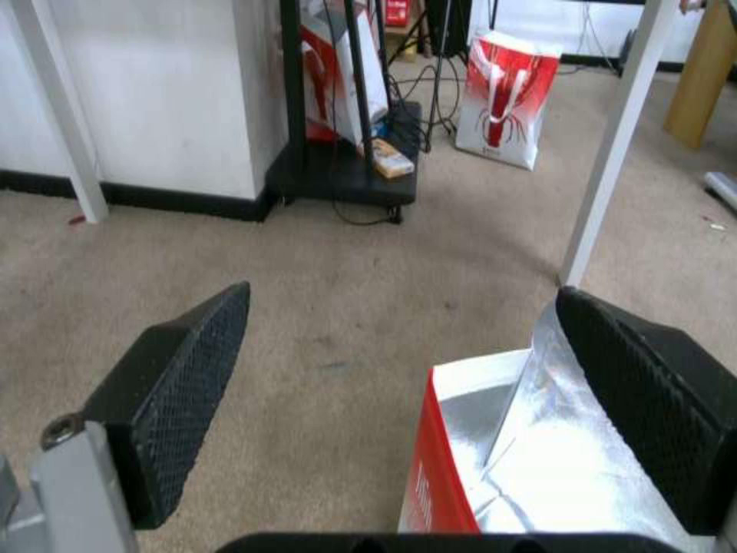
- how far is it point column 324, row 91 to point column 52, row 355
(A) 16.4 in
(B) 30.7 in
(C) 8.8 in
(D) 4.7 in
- B
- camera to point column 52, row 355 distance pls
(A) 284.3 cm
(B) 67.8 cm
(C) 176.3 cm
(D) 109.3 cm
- B
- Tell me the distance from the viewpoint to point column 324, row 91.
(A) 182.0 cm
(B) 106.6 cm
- B
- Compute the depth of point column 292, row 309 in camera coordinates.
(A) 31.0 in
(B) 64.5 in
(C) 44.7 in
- A
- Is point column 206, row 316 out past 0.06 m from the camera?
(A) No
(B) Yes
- B
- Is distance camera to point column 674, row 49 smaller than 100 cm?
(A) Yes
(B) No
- B
